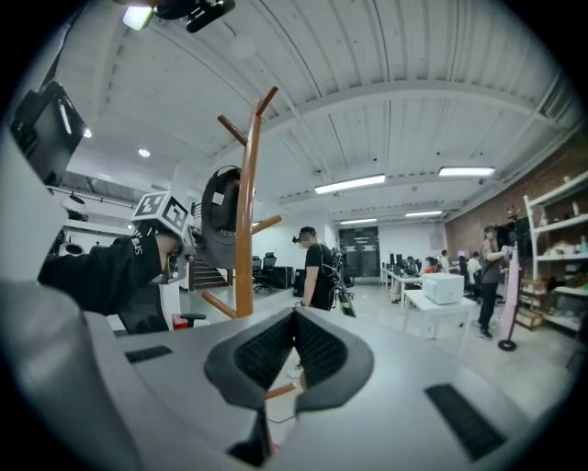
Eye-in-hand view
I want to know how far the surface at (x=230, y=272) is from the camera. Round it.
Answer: I'd say 14 feet.
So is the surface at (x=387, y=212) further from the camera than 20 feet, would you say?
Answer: no
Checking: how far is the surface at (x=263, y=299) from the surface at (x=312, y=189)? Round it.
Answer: Looks like 9 feet.
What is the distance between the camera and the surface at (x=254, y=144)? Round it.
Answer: That's 1 foot.
